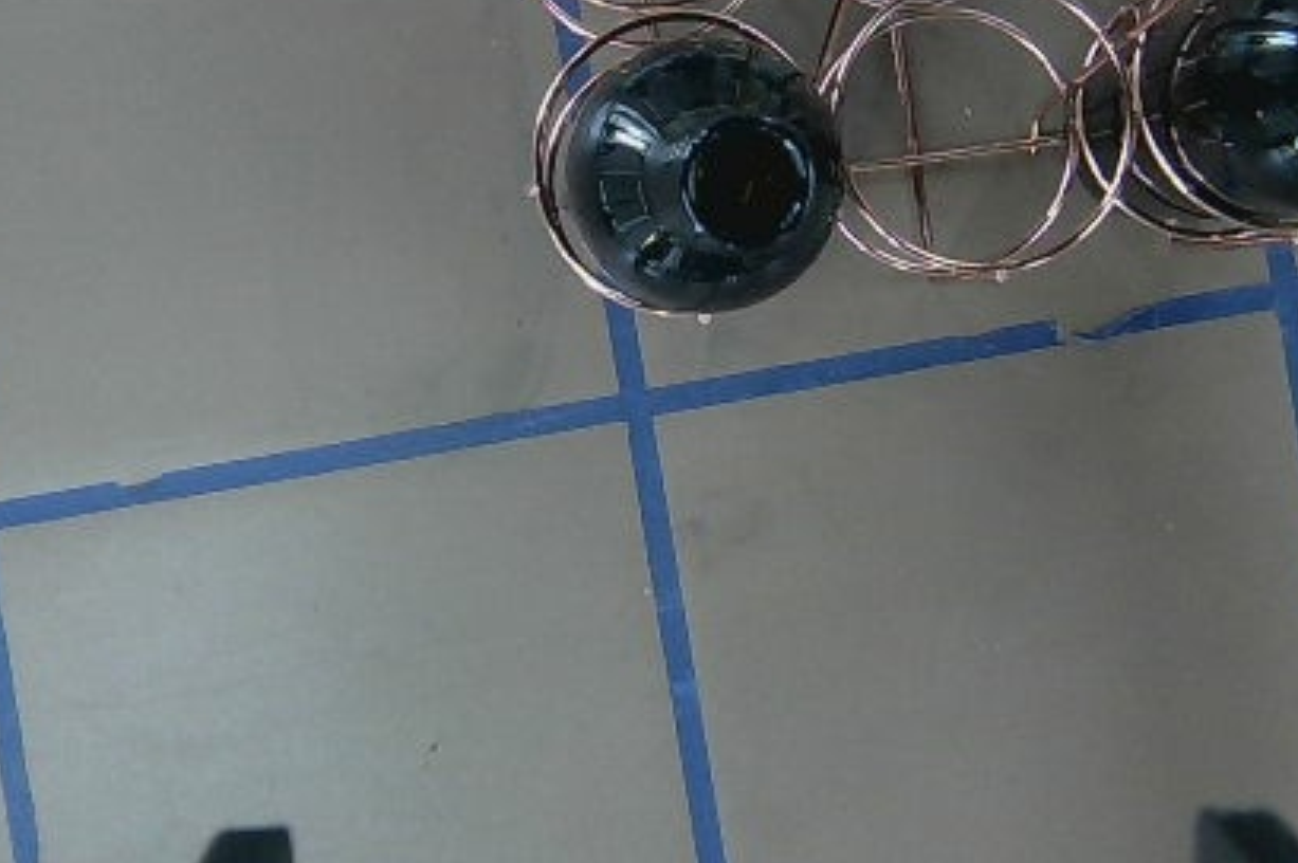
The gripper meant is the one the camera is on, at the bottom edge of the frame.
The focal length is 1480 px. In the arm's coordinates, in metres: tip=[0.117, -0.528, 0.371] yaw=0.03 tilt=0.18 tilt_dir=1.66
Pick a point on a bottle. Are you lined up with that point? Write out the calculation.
Bottle: pixel (699, 147)
Spot straight below the gripper: (677, 541)
Gap right in the image ≈ 0.003 m
Gap up in the image ≈ 0.096 m
Image right, in the arm's axes = (cos(yaw), sin(yaw)) = (cos(0.03), sin(0.03)) = (1.000, 0.030)
Image up, in the arm's axes = (-sin(yaw), cos(yaw)) = (-0.030, 1.000)
Move = gap right · image right + gap up · image up = 0.003 · (1.000, 0.030) + 0.096 · (-0.030, 1.000) = (0.000, 0.096) m
New position = tip + move = (0.117, -0.528) + (0.000, 0.096) = (0.117, -0.432) m
Distance to move = √(0.000² + 0.096²) = 0.096 m
Lined up (within 0.02 m)? 0.096 ≥ 0.02, so no
